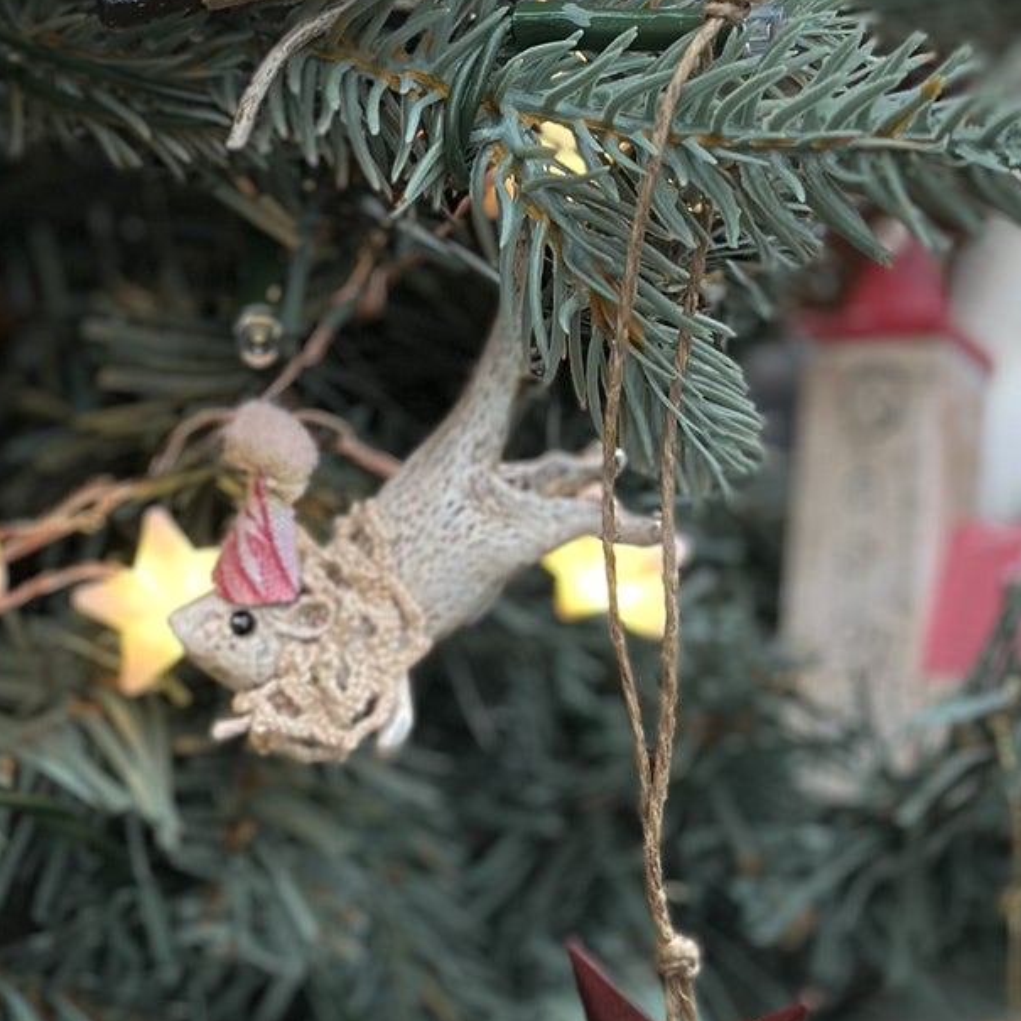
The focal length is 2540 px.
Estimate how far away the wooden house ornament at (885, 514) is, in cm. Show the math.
Endpoints: (910, 237), (873, 723)
Physical size ~ 10.2 cm
Size in the image = sqrt((910 - 873)**2 + (723 - 237)**2) = 487 px
Distance = focal length * physical size / size in the image = 2540 * 10.2 / 487 = 53.2 cm
